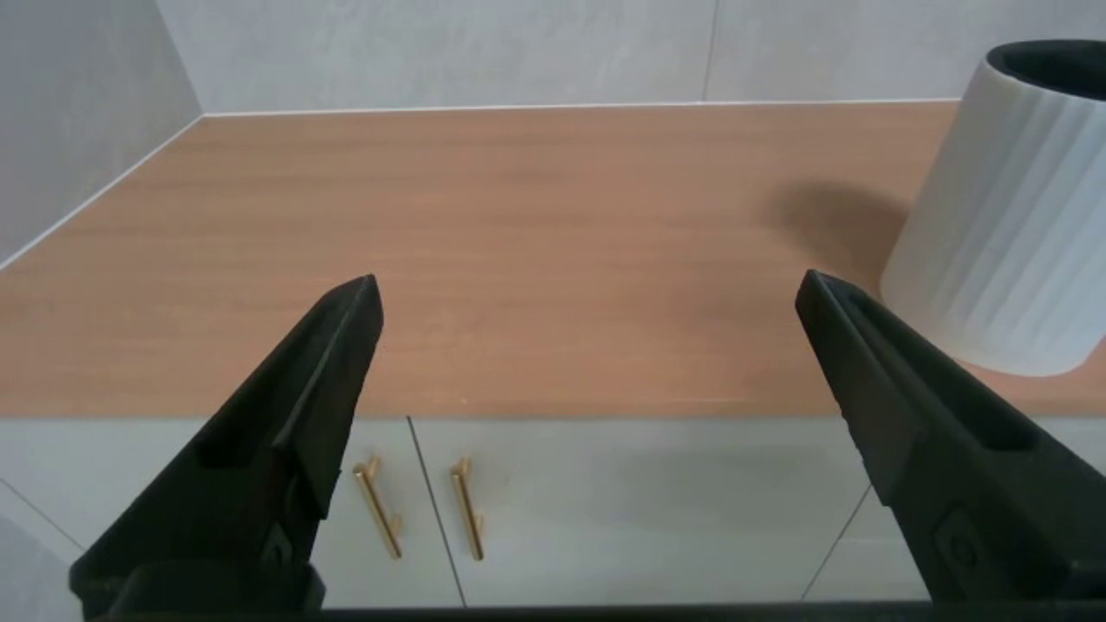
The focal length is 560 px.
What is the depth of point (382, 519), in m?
0.507
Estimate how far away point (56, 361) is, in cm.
45.9
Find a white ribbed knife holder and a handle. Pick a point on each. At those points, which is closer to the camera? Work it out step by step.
White ribbed knife holder: pixel (992, 282), depth: about 38.9 cm
Handle: pixel (363, 469), depth: about 47.2 cm
Depths: 38.9 < 47.2
Closer: white ribbed knife holder
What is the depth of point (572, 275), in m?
0.527
